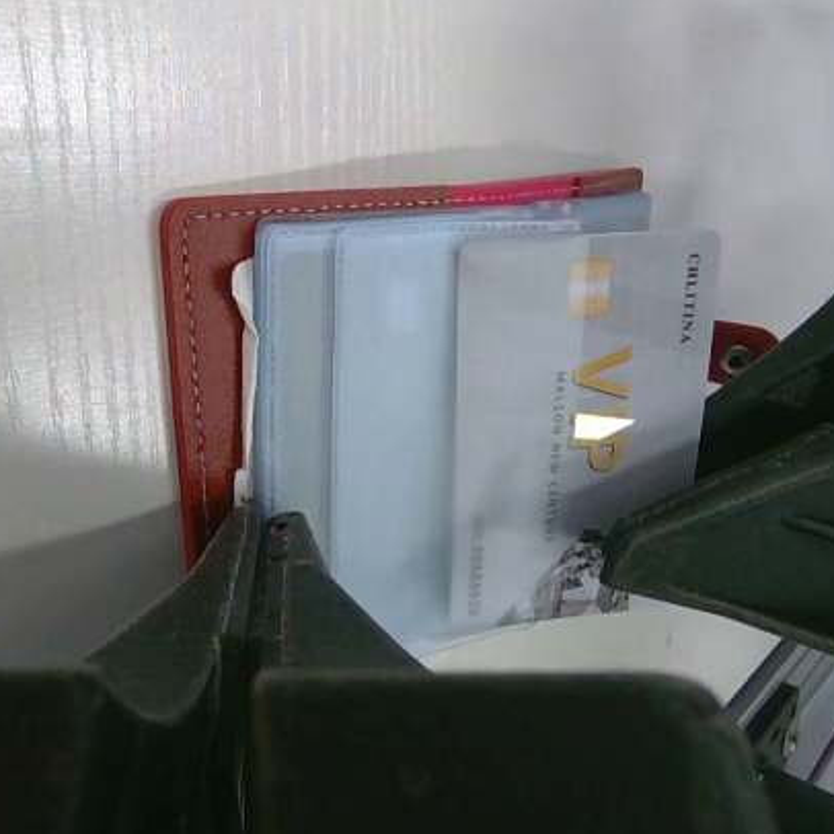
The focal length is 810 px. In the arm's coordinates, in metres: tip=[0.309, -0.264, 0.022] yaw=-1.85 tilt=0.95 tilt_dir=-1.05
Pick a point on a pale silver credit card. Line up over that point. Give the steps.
Pale silver credit card: at (584, 327)
Spot straight below the gripper: (247, 519)
Gap right in the picture ≈ 0.052 m
Gap up in the picture ≈ 0.035 m
Picture right, in the arm's axes = (cos(yaw), sin(yaw)) = (cos(-1.85), sin(-1.85)) = (-0.276, -0.961)
Picture up, in the arm's axes = (-sin(yaw), cos(yaw)) = (0.961, -0.276)
Move = gap right * picture right + gap up * picture up = 0.052 * (-0.276, -0.961) + 0.035 * (0.961, -0.276) = (0.019, -0.060) m
New position = tip + move = (0.309, -0.264) + (0.019, -0.060) = (0.328, -0.324) m
Length of the move = sqrt(0.019^2 + (-0.060)^2) = 0.063 m
Lined up before moving (within 0.02 m)? 0.063 >= 0.02, so no
